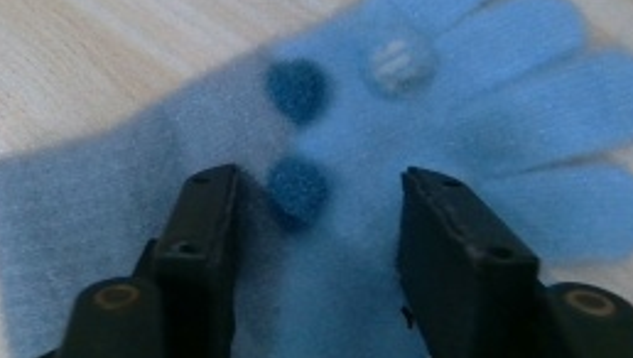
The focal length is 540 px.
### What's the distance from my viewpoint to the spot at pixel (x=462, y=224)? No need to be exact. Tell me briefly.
From where the picture was taken, the spot at pixel (x=462, y=224) is about 3 in away.

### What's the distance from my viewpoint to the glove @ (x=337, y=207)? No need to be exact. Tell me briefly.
From where the picture was taken, the glove @ (x=337, y=207) is about 3 in away.

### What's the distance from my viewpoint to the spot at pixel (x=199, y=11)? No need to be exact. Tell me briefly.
From where the picture was taken, the spot at pixel (x=199, y=11) is about 5 in away.

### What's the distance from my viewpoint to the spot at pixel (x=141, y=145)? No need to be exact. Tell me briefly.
From where the picture was taken, the spot at pixel (x=141, y=145) is about 4 in away.

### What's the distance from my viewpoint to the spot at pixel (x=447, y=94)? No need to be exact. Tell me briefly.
From where the picture was taken, the spot at pixel (x=447, y=94) is about 4 in away.

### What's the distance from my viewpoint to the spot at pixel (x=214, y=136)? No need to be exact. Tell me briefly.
From where the picture was taken, the spot at pixel (x=214, y=136) is about 4 in away.

